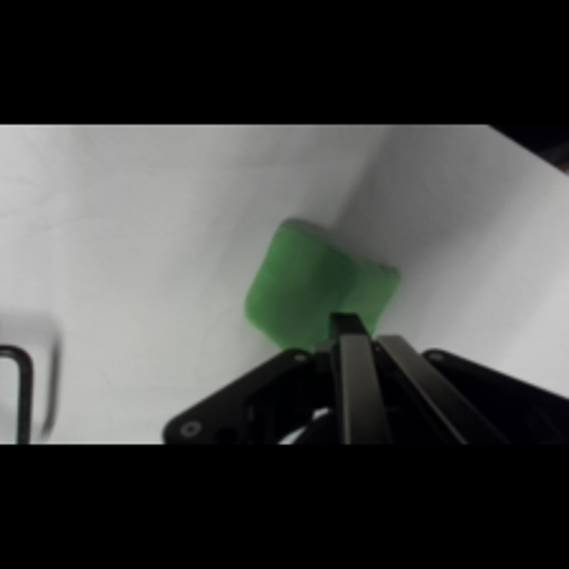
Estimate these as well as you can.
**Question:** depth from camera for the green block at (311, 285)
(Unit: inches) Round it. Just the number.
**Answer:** 8

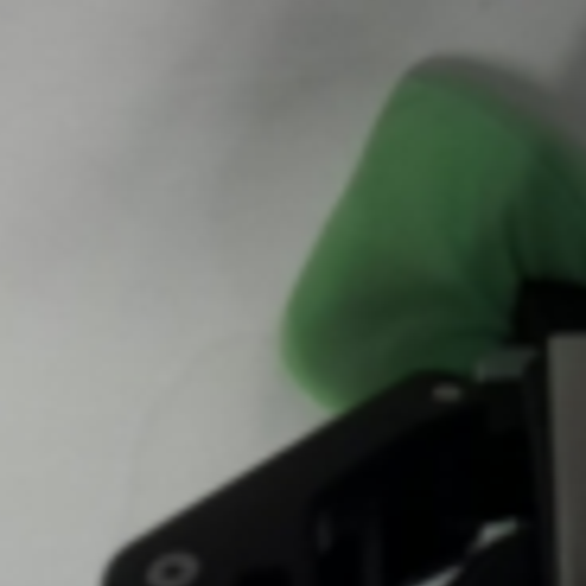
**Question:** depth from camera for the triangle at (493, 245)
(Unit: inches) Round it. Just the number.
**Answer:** 6

